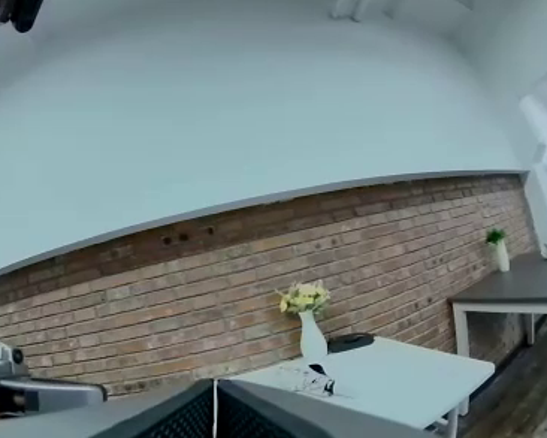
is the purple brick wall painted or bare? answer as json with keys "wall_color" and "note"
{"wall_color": "reddish-brown", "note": "the brick wall isn't purple, it's bare reddish-brown brick"}

The spot at (341, 393) and the spot at (230, 130): which is further from the camera? Reply in plain English.
The spot at (230, 130) lies farther out.

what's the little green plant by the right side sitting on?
it's in a white pot on the dark-topped table on the right.

Find the depth of the spot at pixel (317, 383). Report lengths in meters. Roughly is fine. Reply in plain English.
It's 0.52 m away.

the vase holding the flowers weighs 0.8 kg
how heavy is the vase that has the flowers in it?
it weighs 0.8 kg.

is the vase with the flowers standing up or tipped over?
it's standing upright.

Kindly provide the distance between the spot at (341, 393) and the spot at pixel (317, 383). Report lengths in meters. Roughly is fine. Reply in plain English.
About 0.07 m.

